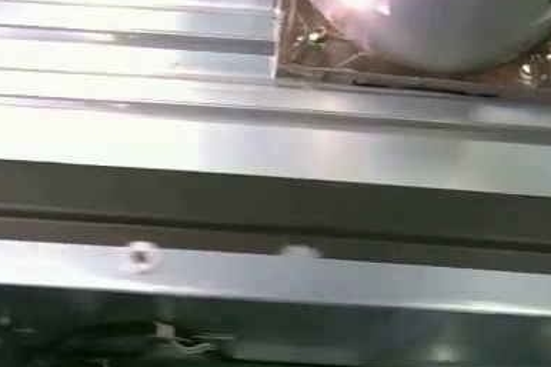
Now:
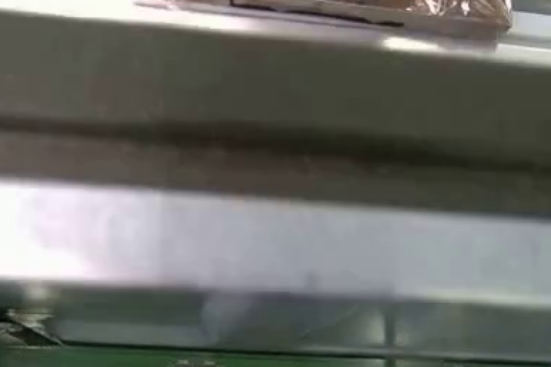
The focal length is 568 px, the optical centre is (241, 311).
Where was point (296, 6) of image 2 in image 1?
[406, 84]
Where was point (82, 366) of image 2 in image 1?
out of view
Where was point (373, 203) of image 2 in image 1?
out of view
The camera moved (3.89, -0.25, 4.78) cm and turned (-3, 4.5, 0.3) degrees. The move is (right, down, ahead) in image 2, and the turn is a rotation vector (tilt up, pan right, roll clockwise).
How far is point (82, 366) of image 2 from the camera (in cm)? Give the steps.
Same point in image 1: out of view, so can't triangulate
Depth ≈ 18.4 cm
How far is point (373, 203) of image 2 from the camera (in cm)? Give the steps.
Same point in image 1: out of view, so can't triangulate
Depth ≈ 4.1 cm
